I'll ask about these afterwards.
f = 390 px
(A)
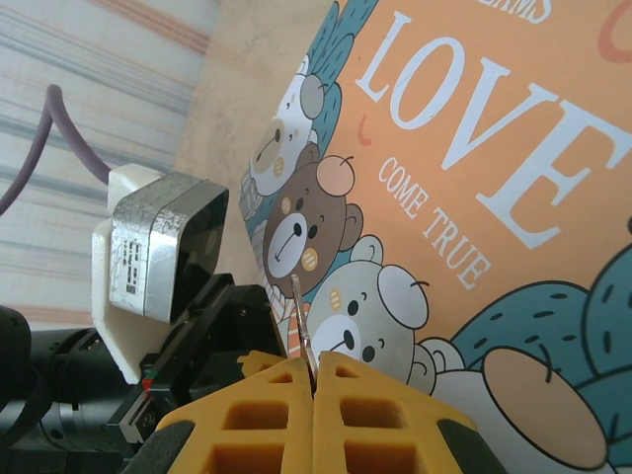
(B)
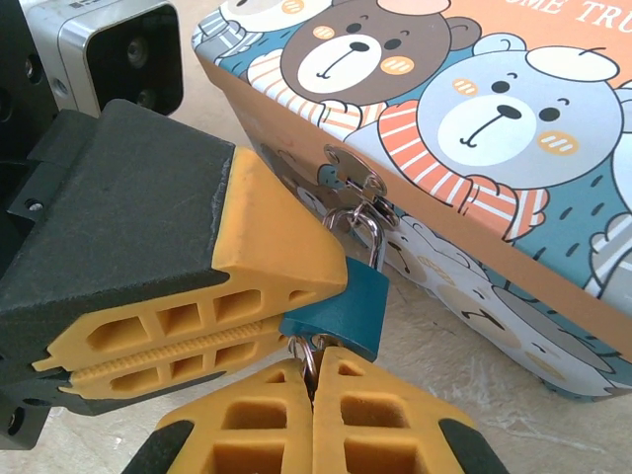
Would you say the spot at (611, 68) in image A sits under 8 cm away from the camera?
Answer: no
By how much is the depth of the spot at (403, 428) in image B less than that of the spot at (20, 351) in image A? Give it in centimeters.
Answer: 9.1
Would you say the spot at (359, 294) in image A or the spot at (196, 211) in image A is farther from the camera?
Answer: spot at (359, 294) in image A
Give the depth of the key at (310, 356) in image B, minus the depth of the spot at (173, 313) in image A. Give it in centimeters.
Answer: -4.1
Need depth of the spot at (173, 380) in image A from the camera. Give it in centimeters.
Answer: 13.6
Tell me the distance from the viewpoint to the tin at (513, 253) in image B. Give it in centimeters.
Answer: 7.8
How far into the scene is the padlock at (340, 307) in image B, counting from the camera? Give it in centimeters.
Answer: 9.3
